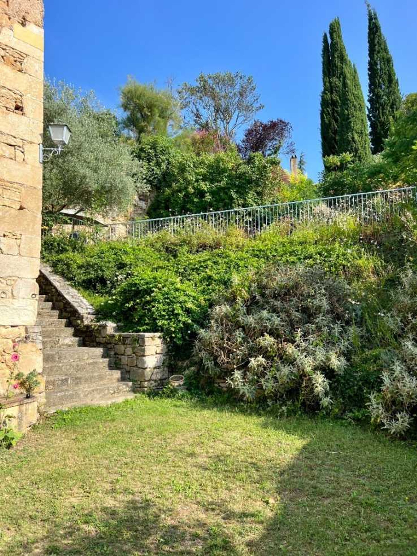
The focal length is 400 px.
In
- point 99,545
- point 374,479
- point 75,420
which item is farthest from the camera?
point 75,420

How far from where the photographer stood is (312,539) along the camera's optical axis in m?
2.65

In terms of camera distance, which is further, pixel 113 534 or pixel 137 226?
pixel 137 226

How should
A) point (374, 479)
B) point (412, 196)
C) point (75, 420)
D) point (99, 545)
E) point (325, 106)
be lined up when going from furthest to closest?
point (325, 106) > point (412, 196) > point (75, 420) > point (374, 479) > point (99, 545)

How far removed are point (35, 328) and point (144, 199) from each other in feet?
43.7

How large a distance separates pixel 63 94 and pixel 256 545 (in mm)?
16159

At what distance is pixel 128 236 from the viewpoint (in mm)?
13867

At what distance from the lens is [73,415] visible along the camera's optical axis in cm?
543

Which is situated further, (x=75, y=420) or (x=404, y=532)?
(x=75, y=420)

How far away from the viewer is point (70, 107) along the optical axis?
49.0 feet

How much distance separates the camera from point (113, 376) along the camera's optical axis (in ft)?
22.1

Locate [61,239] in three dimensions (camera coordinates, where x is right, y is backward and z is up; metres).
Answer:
(-4.25, -11.63, 1.12)

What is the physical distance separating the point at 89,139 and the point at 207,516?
46.0 ft

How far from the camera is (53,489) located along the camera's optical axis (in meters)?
3.43

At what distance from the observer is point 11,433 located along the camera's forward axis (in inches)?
179

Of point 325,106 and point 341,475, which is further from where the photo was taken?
point 325,106

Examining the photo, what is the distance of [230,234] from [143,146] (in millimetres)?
9207

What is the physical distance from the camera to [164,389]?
6562 mm

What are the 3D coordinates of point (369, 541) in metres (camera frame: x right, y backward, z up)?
(1.03, -2.59, -1.70)

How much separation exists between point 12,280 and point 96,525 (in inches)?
132

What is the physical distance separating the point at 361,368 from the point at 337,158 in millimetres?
13760

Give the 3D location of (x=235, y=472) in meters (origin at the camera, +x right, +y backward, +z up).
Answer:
(0.25, -3.70, -1.79)

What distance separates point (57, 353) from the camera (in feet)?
21.5
